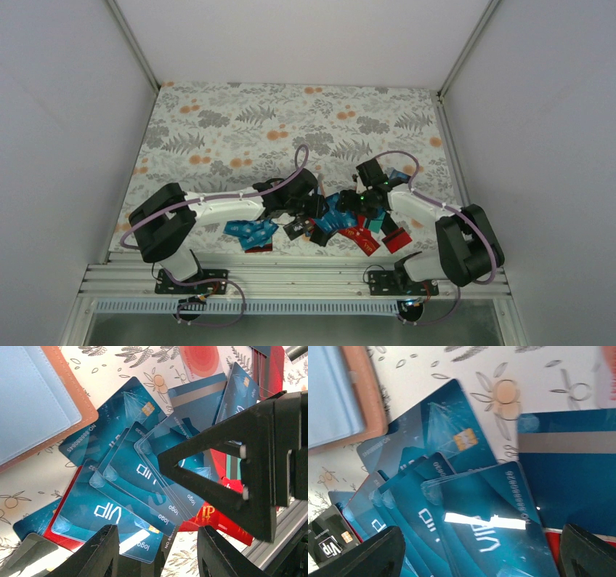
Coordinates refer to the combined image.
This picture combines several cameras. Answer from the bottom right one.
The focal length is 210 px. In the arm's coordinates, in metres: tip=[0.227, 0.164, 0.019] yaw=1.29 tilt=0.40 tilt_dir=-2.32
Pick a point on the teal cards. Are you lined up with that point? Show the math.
Teal cards: at (492, 509)
Where the gripper would land: (492, 523)
Gap right in the picture ≈ 0.000 m
Gap up in the picture ≈ 0.008 m
Picture right, in the arm's axes = (cos(yaw), sin(yaw)) = (cos(1.29), sin(1.29)) = (0.277, 0.961)
Picture up, in the arm's axes = (-sin(yaw), cos(yaw)) = (-0.961, 0.277)
Move = gap right × picture right + gap up × picture up = 0.000 × (0.277, 0.961) + 0.008 × (-0.961, 0.277) = (-0.008, 0.002) m
Goal = tip + move = (0.227, 0.164) + (-0.008, 0.002) = (0.219, 0.166) m
Length of the move = √((-0.008)² + 0.002²) = 0.008 m
Lined up (within 0.02 m)? 0.008 < 0.02, so yes
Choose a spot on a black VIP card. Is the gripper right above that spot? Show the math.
Black VIP card: at (328, 541)
Where the gripper would land: (492, 523)
Gap right in the picture ≈ -0.148 m
Gap up in the picture ≈ -0.049 m
Picture right, in the arm's axes = (cos(yaw), sin(yaw)) = (cos(1.29), sin(1.29)) = (0.277, 0.961)
Picture up, in the arm's axes = (-sin(yaw), cos(yaw)) = (-0.961, 0.277)
Move = gap right × picture right + gap up × picture up = -0.148 × (0.277, 0.961) + (-0.049) × (-0.961, 0.277) = (0.006, -0.156) m
Goal = tip + move = (0.227, 0.164) + (0.006, -0.156) = (0.233, 0.008) m
Length of the move = √(0.006² + (-0.156)²) = 0.156 m
Lined up (within 0.02 m)? 0.156 ≥ 0.02, so no
